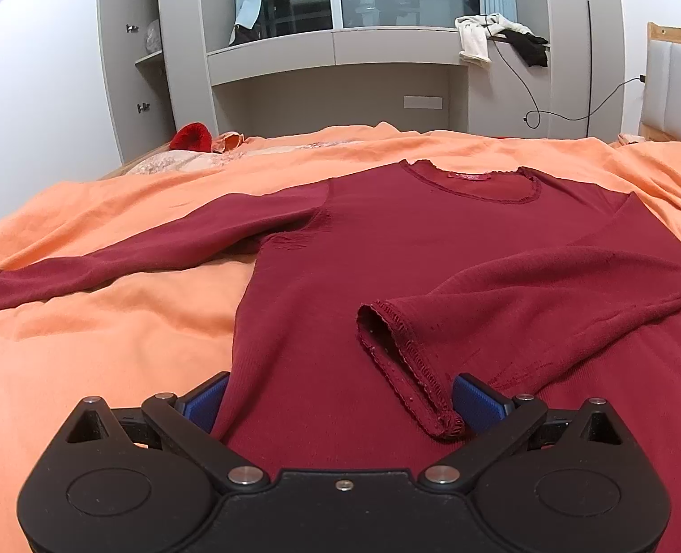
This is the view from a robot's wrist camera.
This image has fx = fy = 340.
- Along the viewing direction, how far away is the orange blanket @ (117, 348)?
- About 6.7in from the camera.
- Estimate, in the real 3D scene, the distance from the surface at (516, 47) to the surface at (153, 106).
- That's roughly 86.8in.
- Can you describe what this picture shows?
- A dark red long-sleeved top is spread out on a bed with an orange cover, with a black gripper in the foreground and pale built-in furniture and a window behind.
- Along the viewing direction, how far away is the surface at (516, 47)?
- It's roughly 49.1in from the lens.
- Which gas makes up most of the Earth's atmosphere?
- Nitrogen makes up most of the Earth's atmosphere.
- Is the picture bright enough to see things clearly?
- Yes, the scene is well lit and most things are easy to make out.
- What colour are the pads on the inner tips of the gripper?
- The pads are blue.
